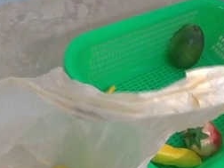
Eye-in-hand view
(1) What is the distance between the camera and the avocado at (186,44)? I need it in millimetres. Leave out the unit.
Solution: 598
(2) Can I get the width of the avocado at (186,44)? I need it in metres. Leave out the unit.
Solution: 0.061
